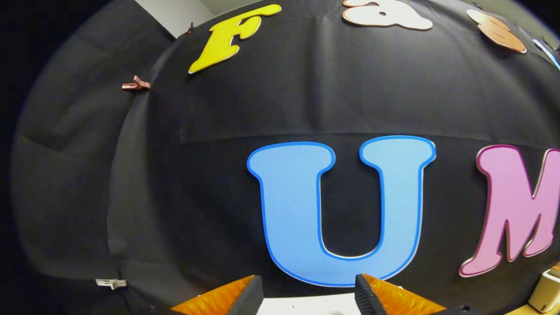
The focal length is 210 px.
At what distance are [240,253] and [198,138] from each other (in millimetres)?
286

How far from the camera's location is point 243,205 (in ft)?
1.193

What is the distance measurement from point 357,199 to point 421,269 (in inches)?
7.76

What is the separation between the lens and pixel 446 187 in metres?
0.247

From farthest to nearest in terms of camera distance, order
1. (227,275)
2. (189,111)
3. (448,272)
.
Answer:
(189,111) → (227,275) → (448,272)

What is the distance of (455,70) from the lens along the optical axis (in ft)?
0.864

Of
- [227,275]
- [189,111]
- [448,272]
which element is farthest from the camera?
[189,111]

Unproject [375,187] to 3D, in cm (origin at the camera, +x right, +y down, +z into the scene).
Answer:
(15.0, 5.2, 29.0)

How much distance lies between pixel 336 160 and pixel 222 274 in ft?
1.205

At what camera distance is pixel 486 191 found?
21.3cm

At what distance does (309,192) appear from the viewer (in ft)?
1.060

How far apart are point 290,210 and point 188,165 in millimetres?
257

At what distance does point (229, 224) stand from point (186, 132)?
0.255 meters

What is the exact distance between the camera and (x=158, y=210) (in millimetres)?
448

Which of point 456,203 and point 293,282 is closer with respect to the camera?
point 456,203

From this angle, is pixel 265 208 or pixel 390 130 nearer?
pixel 390 130

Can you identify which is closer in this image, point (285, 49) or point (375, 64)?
point (375, 64)

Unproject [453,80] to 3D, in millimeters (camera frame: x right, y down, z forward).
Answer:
(322, -192, 263)

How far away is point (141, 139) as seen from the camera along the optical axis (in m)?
0.506

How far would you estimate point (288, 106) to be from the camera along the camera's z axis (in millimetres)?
365

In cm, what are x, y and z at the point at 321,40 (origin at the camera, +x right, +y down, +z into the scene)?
(7.6, -30.0, 37.7)

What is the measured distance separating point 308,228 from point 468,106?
0.398 metres

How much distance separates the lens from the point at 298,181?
332 mm
